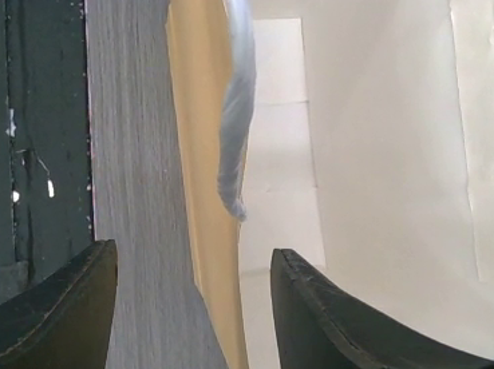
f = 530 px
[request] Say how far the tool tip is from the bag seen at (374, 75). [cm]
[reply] 20.4
